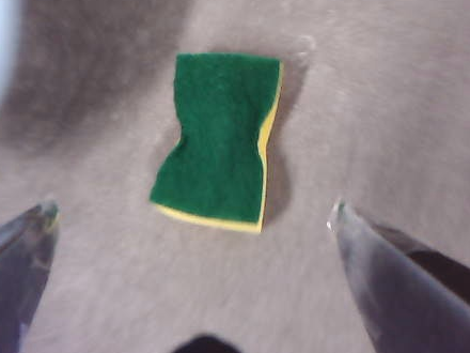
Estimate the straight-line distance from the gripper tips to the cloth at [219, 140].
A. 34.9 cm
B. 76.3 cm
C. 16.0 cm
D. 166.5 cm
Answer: C
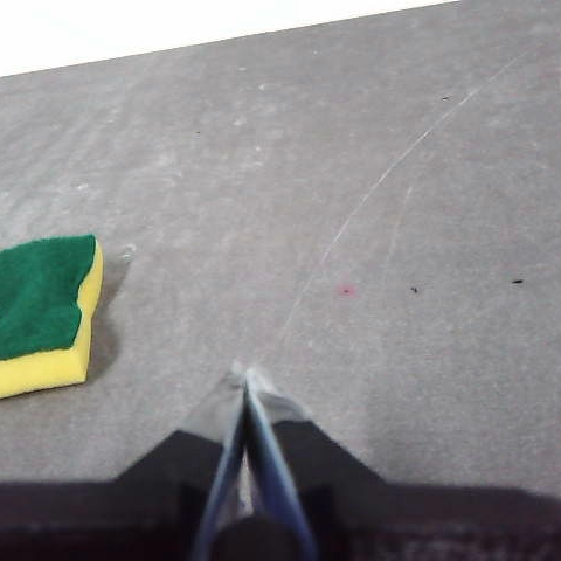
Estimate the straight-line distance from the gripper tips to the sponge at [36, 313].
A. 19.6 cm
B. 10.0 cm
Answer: A
